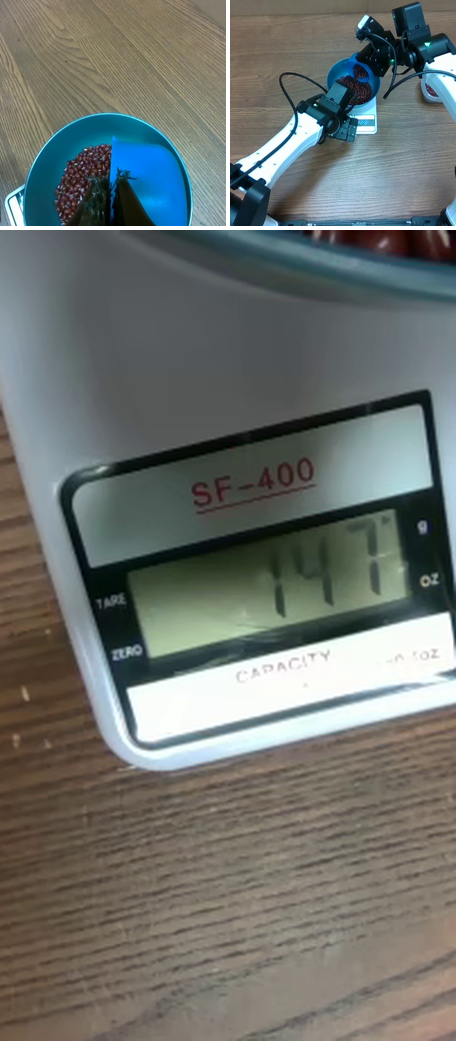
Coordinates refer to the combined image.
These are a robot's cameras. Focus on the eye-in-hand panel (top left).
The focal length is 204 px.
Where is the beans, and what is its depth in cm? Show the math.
Location: (80, 179)
Edges: (55, 206), (106, 144)
Size in the image = sqrt((106 - 55)^2 + (206 - 144)^2) = 80 px
Real size: about 9.6 cm
Distance = focal length * real size / size in the image = 204 * 9.6 / 80 = 24.5 cm
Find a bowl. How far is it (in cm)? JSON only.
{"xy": [45, 169], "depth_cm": 23.4}
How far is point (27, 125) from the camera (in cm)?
34.8
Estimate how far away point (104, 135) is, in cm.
26.7
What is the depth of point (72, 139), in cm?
25.1
